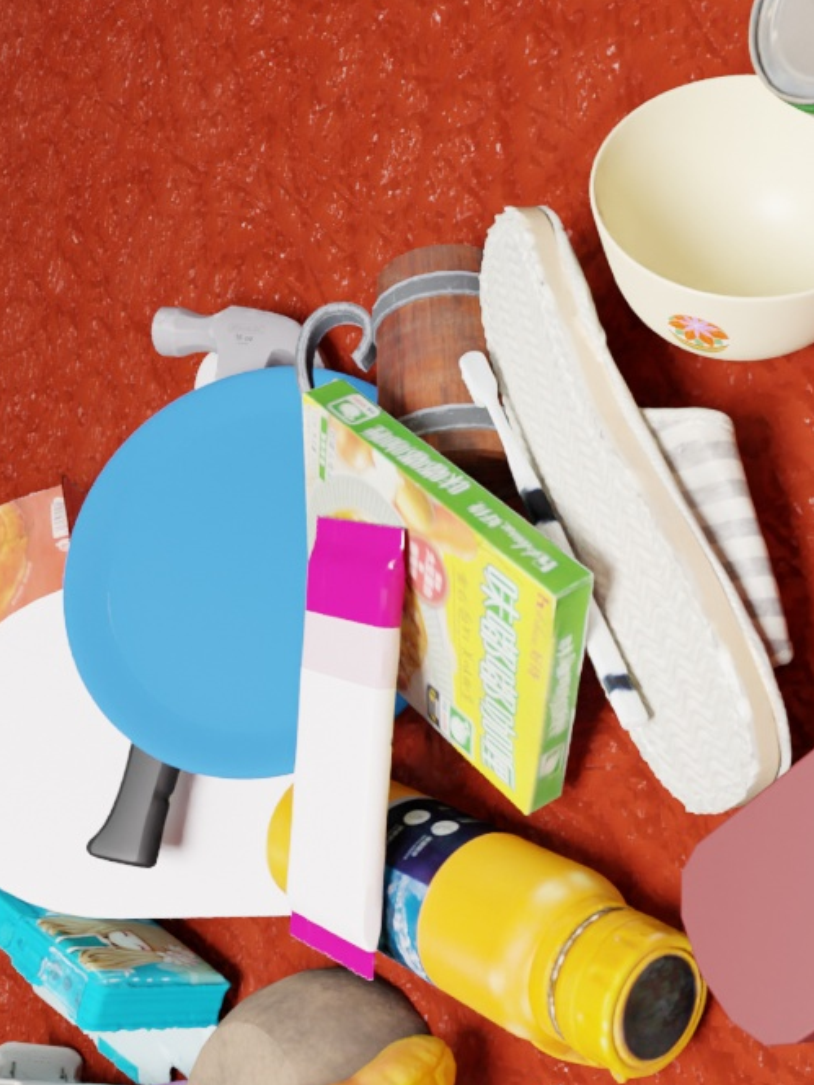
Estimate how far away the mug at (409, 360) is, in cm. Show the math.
Edges: (303, 327), (521, 506)
Real size across the line of sight ≈ 13.6 cm
Size in the image = sqrt((521 - 303)^2 + (506 - 327)^2) = 282 px
Focal length ≈ 1500 px
Depth = focal length * real size / size in the image = 1500 * 13.6 / 282 = 72.3 cm
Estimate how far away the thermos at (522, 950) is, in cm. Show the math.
Edges: (385, 852), (694, 1031)
Real size across the line of sight ≈ 16.1 cm
Size in the image = sqrt((694 - 385)^2 + (1031 - 852)^2) = 357 px
Depth = focal length * real size / size in the image = 1500 * 16.1 / 357 = 67.6 cm
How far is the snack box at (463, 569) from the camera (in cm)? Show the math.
Edges: (308, 391), (543, 806)
Real size across the line of sight ≈ 21.1 cm
Size in the image = sqrt((543 - 308)^2 + (806 - 391)^2) = 477 px
Depth = focal length * real size / size in the image = 1500 * 21.1 / 477 = 66.4 cm
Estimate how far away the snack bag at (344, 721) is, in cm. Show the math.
Edges: (361, 522), (329, 958)
Real size across the line of sight ≈ 19.4 cm
Size in the image = sqrt((361 - 329)^2 + (958 - 522)^2) = 437 px
Depth = focal length * real size / size in the image = 1500 * 19.4 / 437 = 66.6 cm
